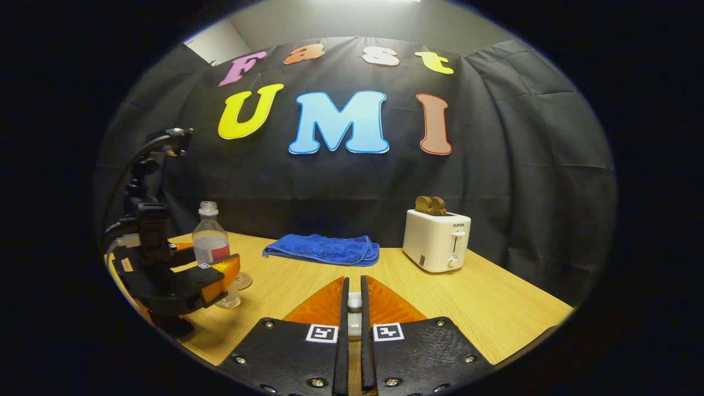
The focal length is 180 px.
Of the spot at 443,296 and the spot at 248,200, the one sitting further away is the spot at 248,200.
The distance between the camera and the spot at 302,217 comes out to six hundred thirteen millimetres.
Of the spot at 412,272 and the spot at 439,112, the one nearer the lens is the spot at 412,272.
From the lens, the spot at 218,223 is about six hundred twenty millimetres away.
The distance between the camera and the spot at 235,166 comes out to five hundred seventy-nine millimetres.
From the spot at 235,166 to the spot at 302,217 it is three hundred seventy-three millimetres.
